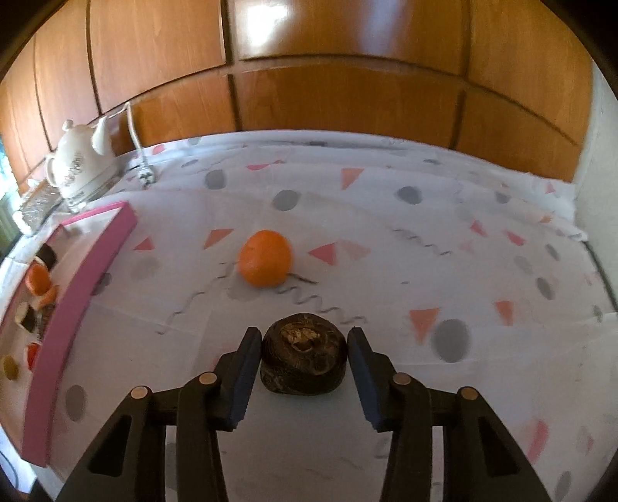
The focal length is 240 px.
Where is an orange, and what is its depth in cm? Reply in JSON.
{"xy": [265, 258], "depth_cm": 15.1}
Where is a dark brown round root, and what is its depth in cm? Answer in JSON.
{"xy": [303, 349], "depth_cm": 10.3}
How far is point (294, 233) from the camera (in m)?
0.207
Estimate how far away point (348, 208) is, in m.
0.227
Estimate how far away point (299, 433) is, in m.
0.101
